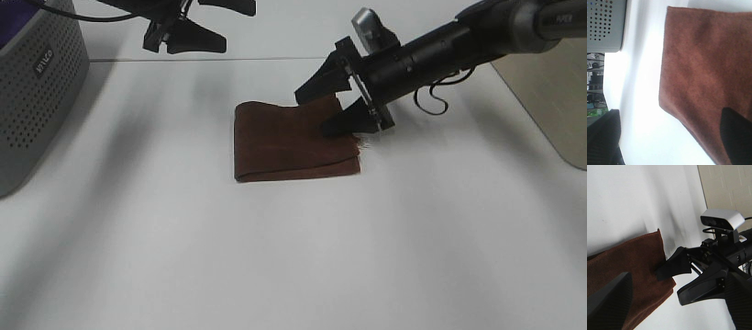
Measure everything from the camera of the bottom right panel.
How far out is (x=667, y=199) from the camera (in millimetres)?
393

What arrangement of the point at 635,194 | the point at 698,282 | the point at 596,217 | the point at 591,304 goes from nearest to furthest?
the point at 591,304, the point at 698,282, the point at 596,217, the point at 635,194

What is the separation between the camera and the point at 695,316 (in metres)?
0.43

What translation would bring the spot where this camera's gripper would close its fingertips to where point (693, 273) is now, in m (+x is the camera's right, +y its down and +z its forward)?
(0.055, 0.041, 0.321)

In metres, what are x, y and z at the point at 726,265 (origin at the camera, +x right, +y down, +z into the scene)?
(0.077, 0.025, 0.229)

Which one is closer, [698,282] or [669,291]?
[698,282]

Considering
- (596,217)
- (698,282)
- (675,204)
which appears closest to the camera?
(698,282)

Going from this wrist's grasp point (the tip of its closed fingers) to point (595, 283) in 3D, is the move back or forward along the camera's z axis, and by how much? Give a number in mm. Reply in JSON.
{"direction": "forward", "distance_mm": 118}

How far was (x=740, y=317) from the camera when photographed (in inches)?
3.87

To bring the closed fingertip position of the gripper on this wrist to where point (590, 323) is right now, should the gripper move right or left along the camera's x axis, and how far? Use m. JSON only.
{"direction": "left", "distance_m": 0.037}

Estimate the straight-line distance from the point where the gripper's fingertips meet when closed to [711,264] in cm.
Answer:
12.4

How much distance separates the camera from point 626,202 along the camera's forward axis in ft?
0.99

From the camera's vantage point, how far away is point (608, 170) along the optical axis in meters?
0.28

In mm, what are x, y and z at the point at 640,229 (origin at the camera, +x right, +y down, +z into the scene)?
(-54, -34, 321)

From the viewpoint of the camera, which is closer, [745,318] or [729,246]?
[745,318]

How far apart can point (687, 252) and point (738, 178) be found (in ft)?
1.00

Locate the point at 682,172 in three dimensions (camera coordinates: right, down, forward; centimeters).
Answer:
(3.6, -20.4, 45.6)

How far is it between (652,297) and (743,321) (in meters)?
0.23

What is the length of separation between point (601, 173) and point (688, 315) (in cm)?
34.6

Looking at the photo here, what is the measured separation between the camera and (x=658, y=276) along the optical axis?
30.2cm

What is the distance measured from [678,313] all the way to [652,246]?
168mm

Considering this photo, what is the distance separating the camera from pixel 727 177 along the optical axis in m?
0.48

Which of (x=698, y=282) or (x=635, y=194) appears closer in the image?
(x=698, y=282)

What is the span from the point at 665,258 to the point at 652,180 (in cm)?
16.9

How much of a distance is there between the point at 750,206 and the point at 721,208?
85 millimetres

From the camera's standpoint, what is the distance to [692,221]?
0.47m

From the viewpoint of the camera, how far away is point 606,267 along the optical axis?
0.25m
